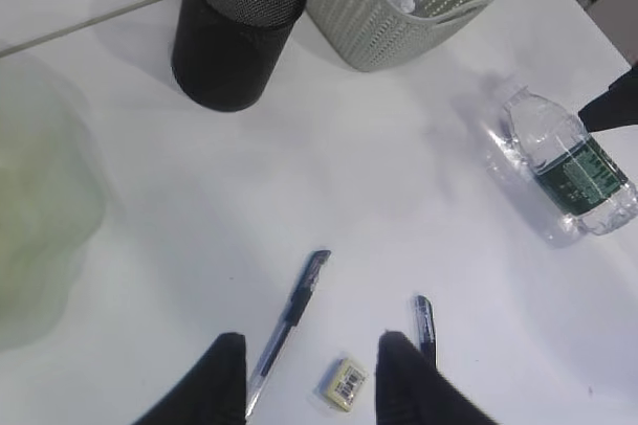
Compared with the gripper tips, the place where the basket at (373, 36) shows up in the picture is higher.
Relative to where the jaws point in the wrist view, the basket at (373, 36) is 0.072 meters up.
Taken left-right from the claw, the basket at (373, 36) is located 0.054 meters to the right.
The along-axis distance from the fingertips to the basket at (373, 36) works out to 0.359 meters.
